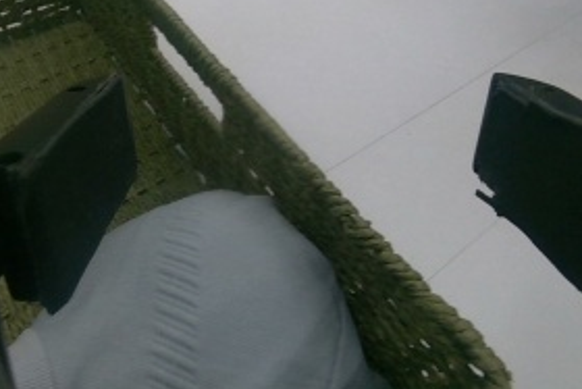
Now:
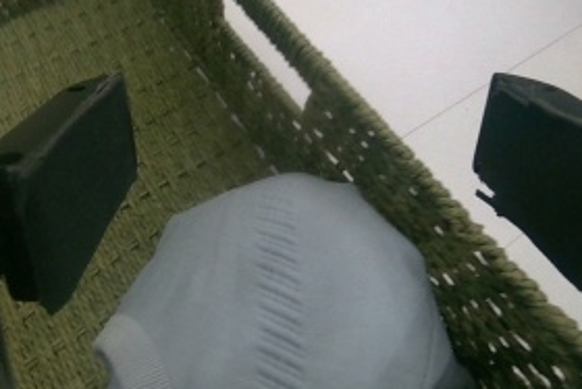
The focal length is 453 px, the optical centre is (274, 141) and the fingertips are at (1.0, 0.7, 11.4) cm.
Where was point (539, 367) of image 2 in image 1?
[438, 364]
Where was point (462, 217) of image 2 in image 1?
[351, 214]
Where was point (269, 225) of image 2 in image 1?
[175, 234]
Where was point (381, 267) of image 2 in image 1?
[284, 271]
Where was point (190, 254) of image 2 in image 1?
[97, 265]
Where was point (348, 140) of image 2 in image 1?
[261, 154]
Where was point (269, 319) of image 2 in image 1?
[165, 323]
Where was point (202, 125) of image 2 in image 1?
[145, 154]
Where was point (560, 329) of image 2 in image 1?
[440, 317]
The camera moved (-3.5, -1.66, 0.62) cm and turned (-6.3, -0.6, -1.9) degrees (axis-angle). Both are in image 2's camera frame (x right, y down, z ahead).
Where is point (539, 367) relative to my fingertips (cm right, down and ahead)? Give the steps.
Match in image 1: (438, 364)
Lens distortion: small
Without the rotation = (438, 364) rotated by (6.3, 0.6, 1.9) degrees = (429, 311)
Parallax in x = 429 - 539 = -110 px
Pixels from centre = 429 - 274 = 155 px
Depth = (focal length · move right - pixels from centre · move ahead) / parallax = (453 · (-3.5) - 155 · 0.62) / (-110) = (-1585.5 - 96.1) / (-110) = -1681.6 / (-110) = 15.3 cm
Right of the camera = (x - centre x) · depth / focal length = (539 - 274) · 15.3 / 453 = 9.0 cm
Down from the camera = (y - centre y) · depth / focal length = (367 - 141) · 15.3 / 453 = 7.6 cm
From the fingertips = (right, down, depth) - fingertips = (9.0, 7.6, 15.3) - (1.0, 0.7, 11.4) = (8.0, 6.9, 3.9) cm
Would the fingertips close on that exact spot? no
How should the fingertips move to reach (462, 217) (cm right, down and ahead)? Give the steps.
Match in image 1: (351, 214)
Lens distortion: small
Without the rotation = (351, 214) rotated by (6.3, 0.6, 1.9) degrees = (353, 166)
Parallax in x = 353 - 462 = -109 px
Pixels from centre = 353 - 274 = 79 px
Depth = (focal length · move right - pixels from centre · move ahead) / parallax = (453 · (-3.5) - 79 · 0.62) / (-109) = (-1585.5 - 48.98) / (-109) = -1634.48 / (-109) = 15.0 cm
Right of the camera = (x - centre x) · depth / focal length = (462 - 274) · 15.0 / 453 = 6.2 cm
Down from the camera = (y - centre y) · depth / focal length = (217 - 141) · 15.0 / 453 = 2.5 cm
From the fingertips = (right, down, depth) - fingertips = (6.2, 2.5, 15.0) - (1.0, 0.7, 11.4) = (5.2, 1.8, 3.6) cm
Would the fingertips close on that exact spot? no
